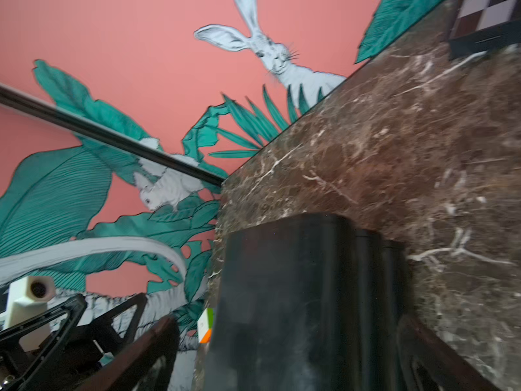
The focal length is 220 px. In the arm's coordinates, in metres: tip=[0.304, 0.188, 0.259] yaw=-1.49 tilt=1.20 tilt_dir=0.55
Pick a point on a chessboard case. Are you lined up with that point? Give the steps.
Chessboard case: at (491, 23)
Going straight down, the gripper lands at: (459, 333)
Gap right in the picture ≈ 0.143 m
Gap up in the picture ≈ 0.303 m
Picture right, in the arm's axes = (cos(yaw), sin(yaw)) = (cos(-1.49), sin(-1.49)) = (0.081, -0.997)
Picture up, in the arm's axes = (-sin(yaw), cos(yaw)) = (0.997, 0.081)
Move = gap right · picture right + gap up · picture up = 0.143 · (0.081, -0.997) + 0.303 · (0.997, 0.081) = (0.314, -0.118) m
Target = tip + move = (0.304, 0.188) + (0.314, -0.118) = (0.618, 0.070) m
Length of the move = √(0.314² + (-0.118)²) = 0.335 m
Lined up (within 0.02 m)? 0.335 ≥ 0.02, so no
